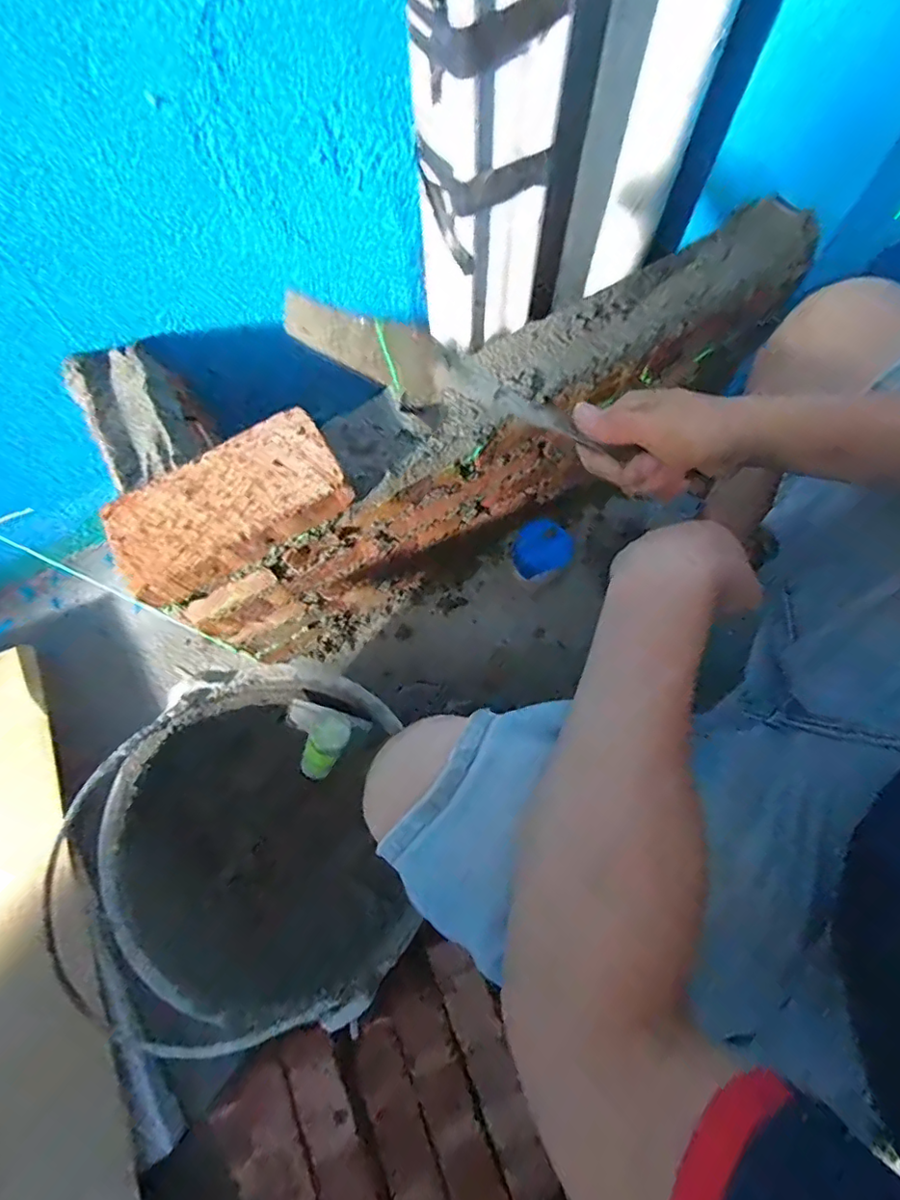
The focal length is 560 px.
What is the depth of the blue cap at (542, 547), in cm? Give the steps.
Endpoints: (510, 550), (574, 550)
Real size ≈ 9.2 cm
Size in pixels = 574 − 510 = 64 px
Distance from the camera = focal length × real size ÷ size in pixels = 560 × 9.2 ÷ 64 = 80.5 cm
